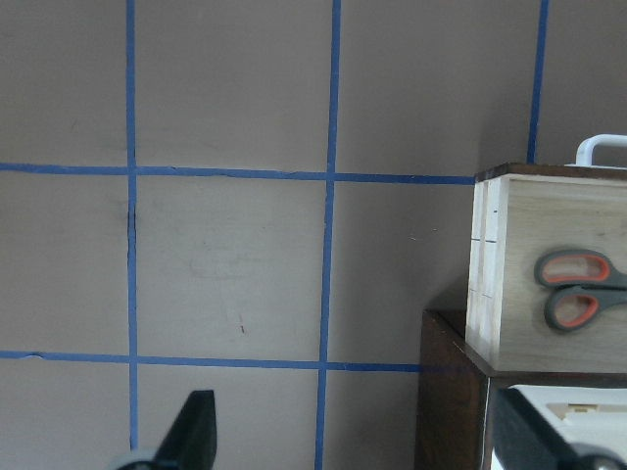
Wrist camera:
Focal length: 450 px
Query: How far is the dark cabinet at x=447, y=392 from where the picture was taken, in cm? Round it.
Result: about 46 centimeters
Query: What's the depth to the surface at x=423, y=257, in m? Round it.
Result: about 0.56 meters
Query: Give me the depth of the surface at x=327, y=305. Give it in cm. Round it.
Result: about 57 centimeters
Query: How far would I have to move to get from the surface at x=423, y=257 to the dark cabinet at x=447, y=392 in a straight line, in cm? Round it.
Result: about 17 centimeters
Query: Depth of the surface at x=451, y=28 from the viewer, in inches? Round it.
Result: about 21 inches
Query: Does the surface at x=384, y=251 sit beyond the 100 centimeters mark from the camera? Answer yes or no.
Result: no
